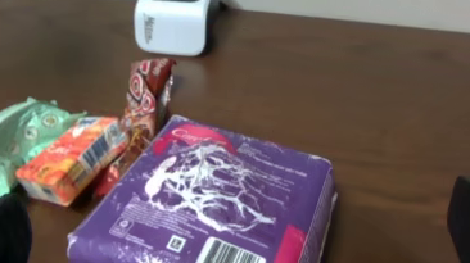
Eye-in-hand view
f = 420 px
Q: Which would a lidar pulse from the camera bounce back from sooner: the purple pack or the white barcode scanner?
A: the purple pack
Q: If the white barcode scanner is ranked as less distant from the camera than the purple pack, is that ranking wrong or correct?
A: wrong
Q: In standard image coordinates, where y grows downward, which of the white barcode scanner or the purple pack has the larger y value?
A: the purple pack
